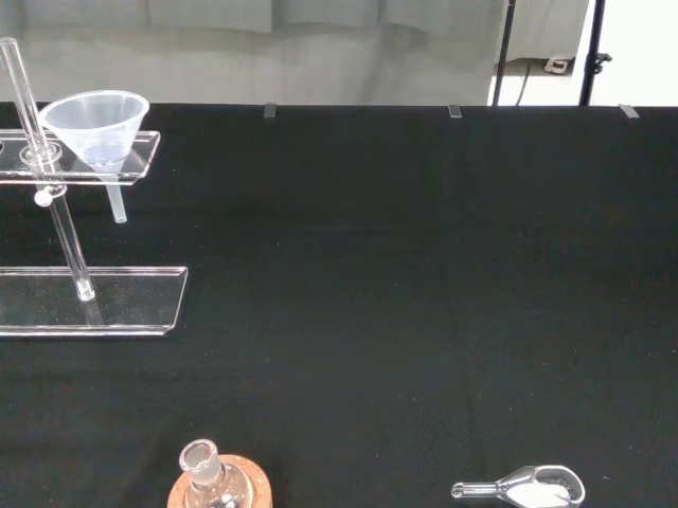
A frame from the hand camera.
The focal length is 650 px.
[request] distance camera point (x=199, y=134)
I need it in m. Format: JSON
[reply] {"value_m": 0.973}
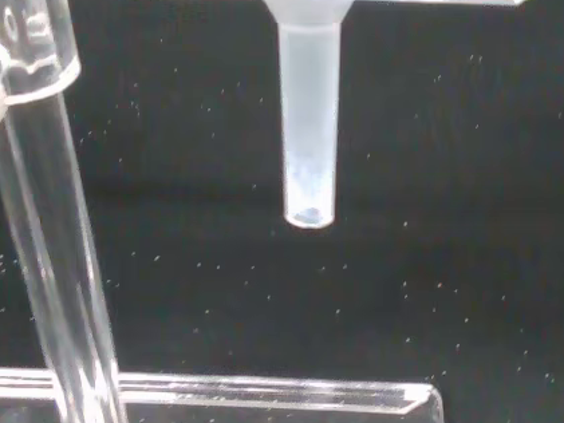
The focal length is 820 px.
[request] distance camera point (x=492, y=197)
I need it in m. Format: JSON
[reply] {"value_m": 0.377}
